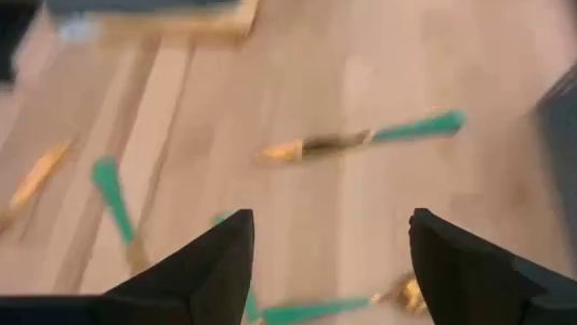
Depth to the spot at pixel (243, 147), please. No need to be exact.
0.39 m.
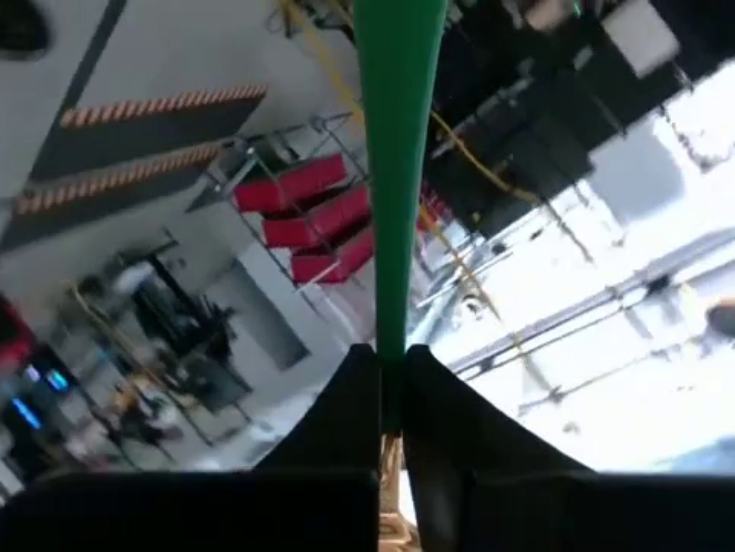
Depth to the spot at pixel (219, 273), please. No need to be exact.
4.37 m.
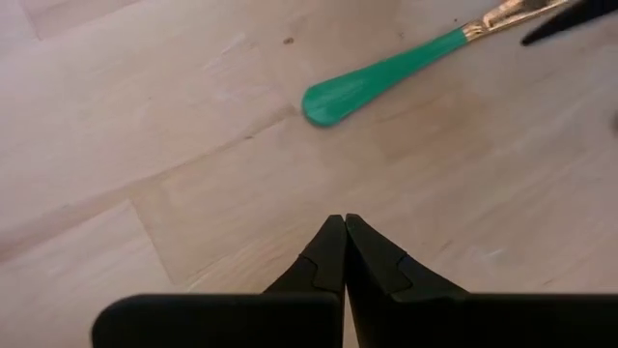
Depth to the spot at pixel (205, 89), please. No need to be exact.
0.15 m.
